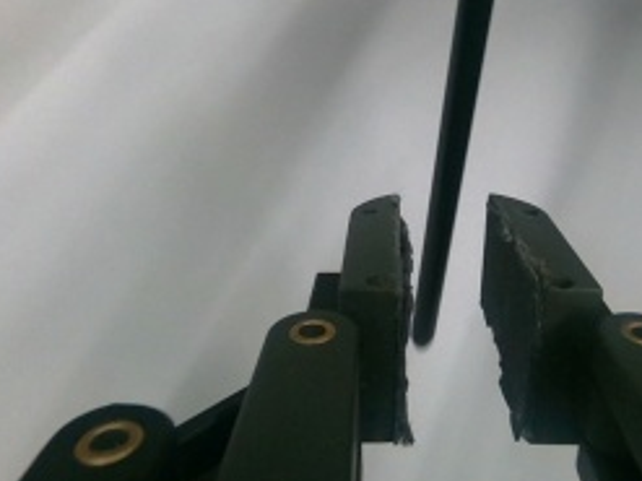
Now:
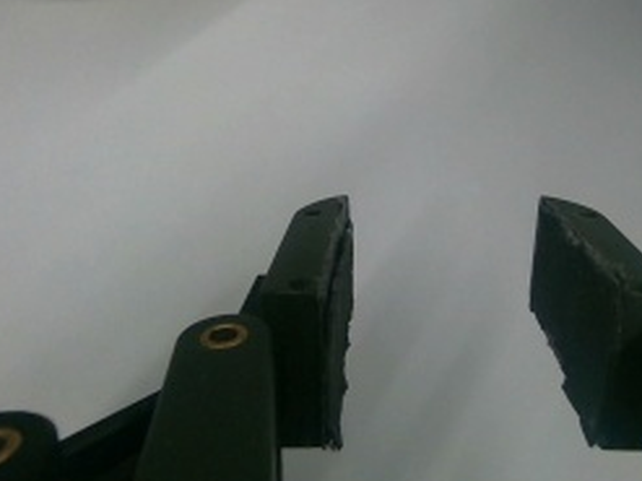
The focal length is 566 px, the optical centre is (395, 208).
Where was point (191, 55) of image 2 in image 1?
out of view
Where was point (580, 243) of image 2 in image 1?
on the gripper
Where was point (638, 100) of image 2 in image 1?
[515, 130]
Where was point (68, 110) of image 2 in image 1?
out of view
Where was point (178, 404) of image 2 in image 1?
on the gripper
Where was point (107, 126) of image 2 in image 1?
out of view
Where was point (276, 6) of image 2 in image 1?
[66, 93]
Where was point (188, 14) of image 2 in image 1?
out of view
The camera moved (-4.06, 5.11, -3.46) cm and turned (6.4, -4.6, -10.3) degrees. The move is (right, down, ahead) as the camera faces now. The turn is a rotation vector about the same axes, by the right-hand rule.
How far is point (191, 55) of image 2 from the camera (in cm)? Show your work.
In image 1: out of view, so can't triangulate
Depth ≈ 22.3 cm
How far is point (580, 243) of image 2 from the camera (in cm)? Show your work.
In image 1: it moves with the camera, so can't triangulate
Depth ≈ 8.5 cm
